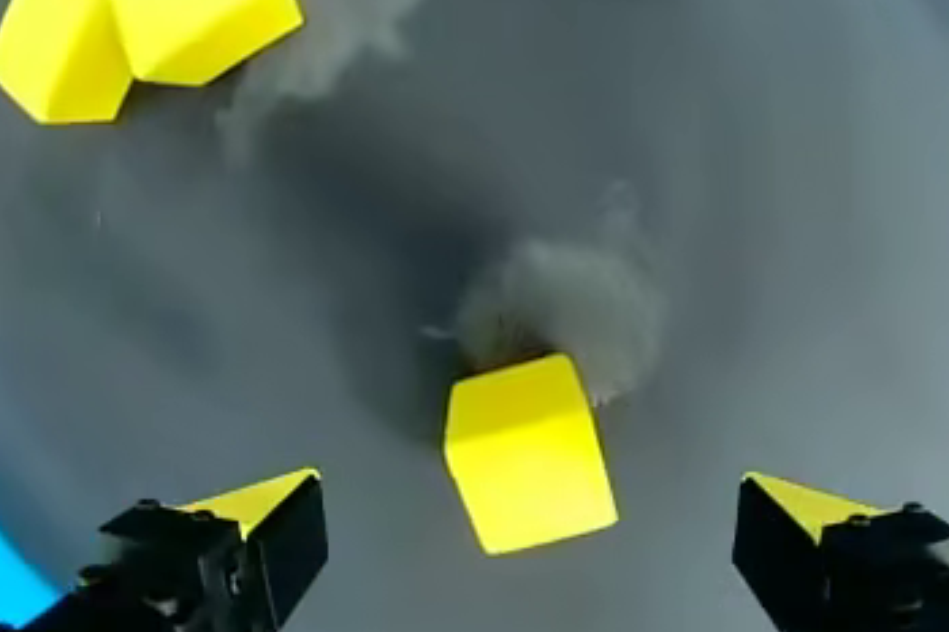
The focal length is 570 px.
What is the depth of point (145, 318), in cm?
12.6
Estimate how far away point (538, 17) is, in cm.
11.8
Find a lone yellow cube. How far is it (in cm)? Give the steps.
Position in the image: (530, 454)
Endpoints: (450, 474), (597, 437)
Apparent size = √((597 - 450)² + (474 - 437)²) = 152 px
Actual size ≈ 3.0 cm
Depth = focal length × actual size / apparent size = 570 × 3.0 / 152 = 11.2 cm
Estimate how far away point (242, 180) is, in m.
0.121
